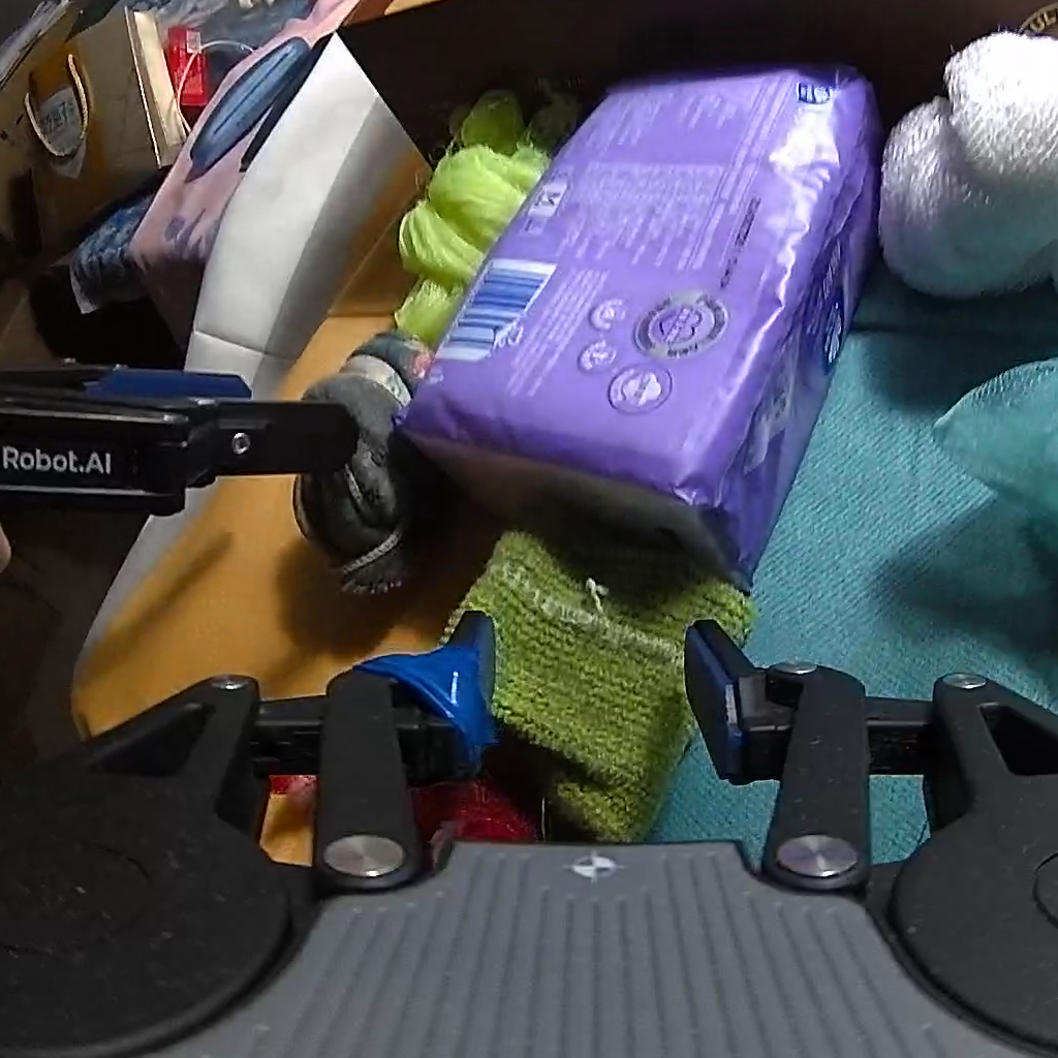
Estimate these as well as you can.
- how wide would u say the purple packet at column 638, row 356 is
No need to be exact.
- 10 cm
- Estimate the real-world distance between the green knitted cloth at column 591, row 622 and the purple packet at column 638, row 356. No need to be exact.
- 6 cm
